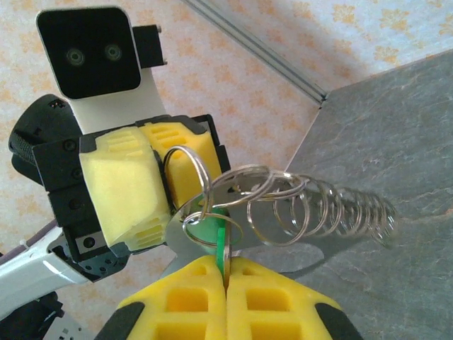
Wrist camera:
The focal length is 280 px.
The keys at x=224, y=237 sits 1.3 cm from the gripper's fingertips.
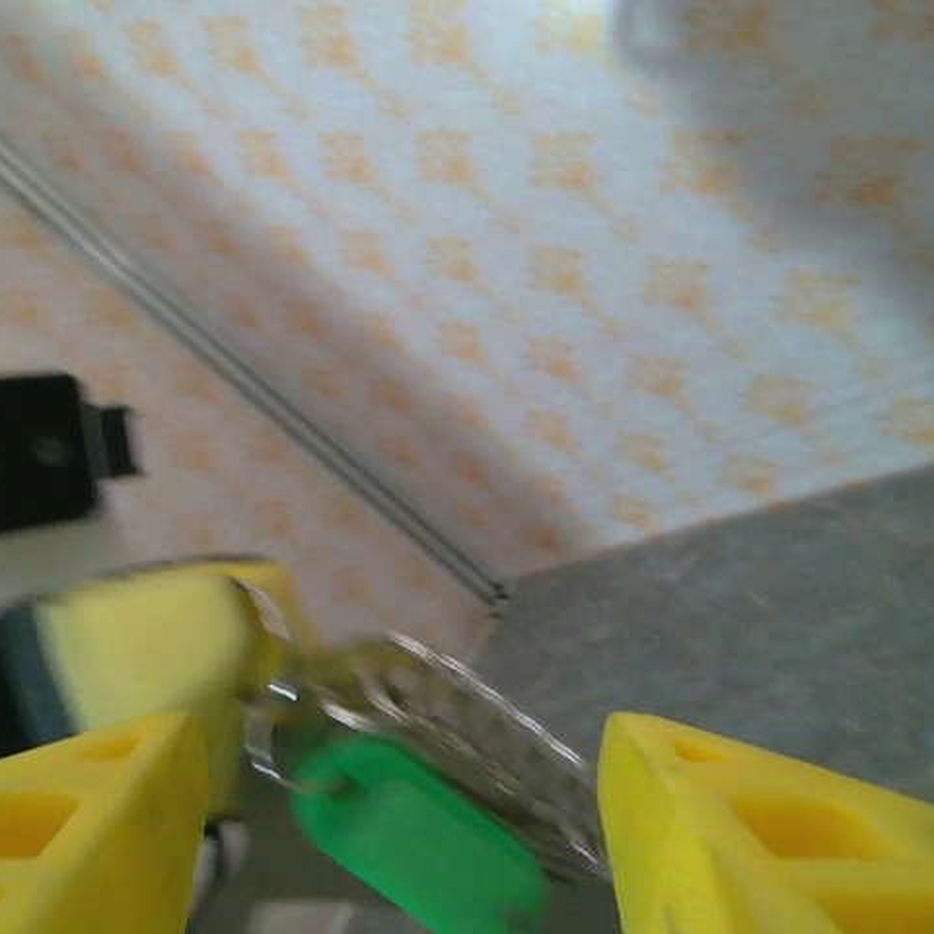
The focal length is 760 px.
The blurred metal keys at x=497, y=730 sits 5.0 cm from the gripper's fingertips.
